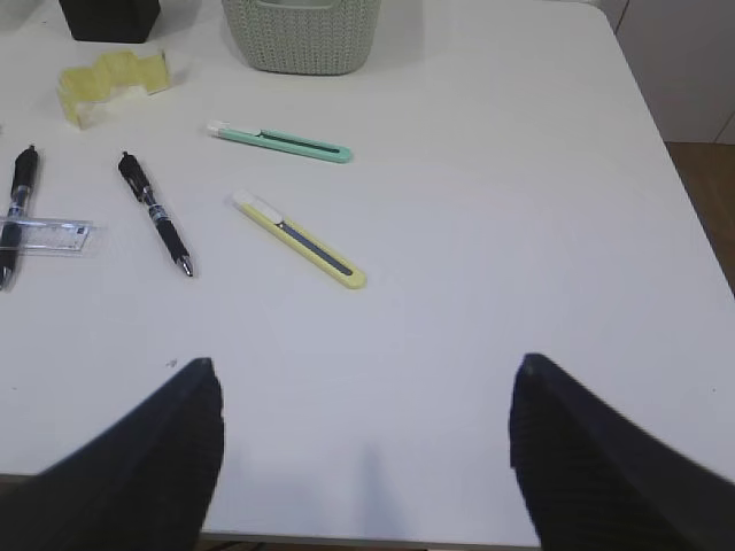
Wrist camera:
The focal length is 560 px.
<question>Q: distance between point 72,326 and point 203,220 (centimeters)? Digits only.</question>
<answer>11.7</answer>
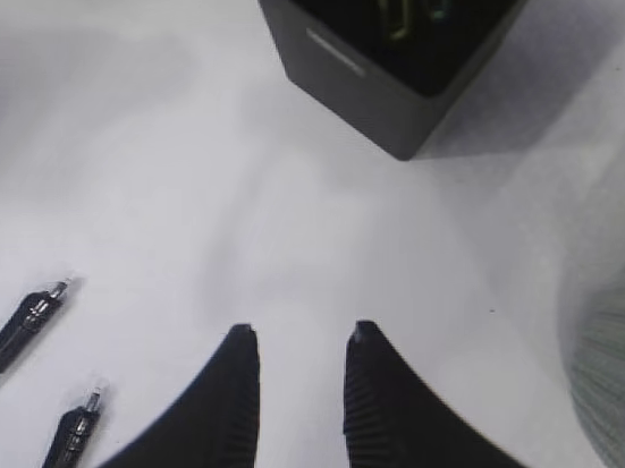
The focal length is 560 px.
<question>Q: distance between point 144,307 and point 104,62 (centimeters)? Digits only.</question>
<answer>12.3</answer>
